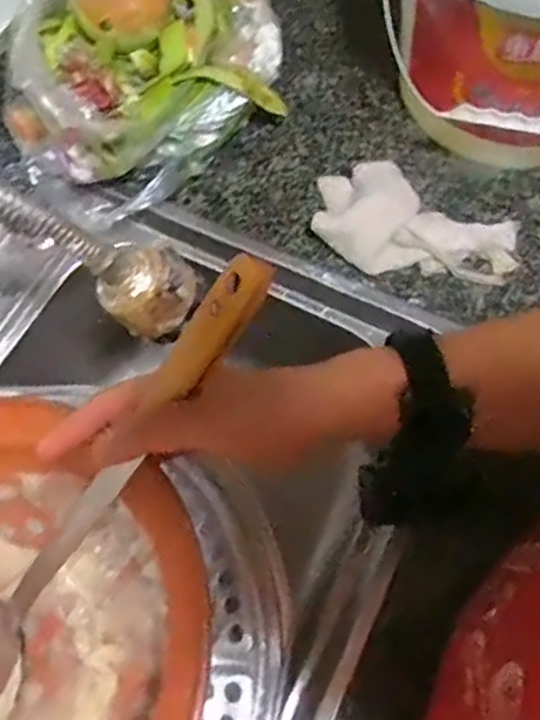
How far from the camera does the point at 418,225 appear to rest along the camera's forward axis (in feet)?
1.861

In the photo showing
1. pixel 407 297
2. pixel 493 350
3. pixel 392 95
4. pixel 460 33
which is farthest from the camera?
pixel 392 95

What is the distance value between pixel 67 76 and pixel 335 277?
0.915 feet

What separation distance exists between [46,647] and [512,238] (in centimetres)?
44.3

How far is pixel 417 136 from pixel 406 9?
0.114 meters

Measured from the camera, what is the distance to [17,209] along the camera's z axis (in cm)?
33.3

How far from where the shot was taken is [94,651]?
46.7cm

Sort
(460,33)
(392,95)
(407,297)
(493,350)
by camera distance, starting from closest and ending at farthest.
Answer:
(493,350), (460,33), (407,297), (392,95)

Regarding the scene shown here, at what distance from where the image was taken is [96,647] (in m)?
0.467

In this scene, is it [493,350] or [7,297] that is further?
[7,297]

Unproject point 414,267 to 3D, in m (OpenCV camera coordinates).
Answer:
(0.116, -0.075, 0.564)

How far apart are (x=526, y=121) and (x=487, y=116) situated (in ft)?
0.096

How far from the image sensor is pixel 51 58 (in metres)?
0.607

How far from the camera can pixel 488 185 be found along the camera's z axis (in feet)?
1.943

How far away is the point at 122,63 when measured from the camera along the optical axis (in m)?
0.588

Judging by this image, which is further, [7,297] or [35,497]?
[7,297]

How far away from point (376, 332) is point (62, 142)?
0.953 feet

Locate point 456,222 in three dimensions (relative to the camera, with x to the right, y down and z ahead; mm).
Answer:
(153, -115, 577)

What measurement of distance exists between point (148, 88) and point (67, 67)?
0.250ft

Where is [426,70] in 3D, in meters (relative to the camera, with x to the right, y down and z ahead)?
(0.126, -0.233, 0.548)

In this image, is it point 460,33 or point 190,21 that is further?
point 190,21

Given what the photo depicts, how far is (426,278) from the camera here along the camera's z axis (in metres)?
0.563

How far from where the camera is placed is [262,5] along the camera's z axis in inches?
24.48
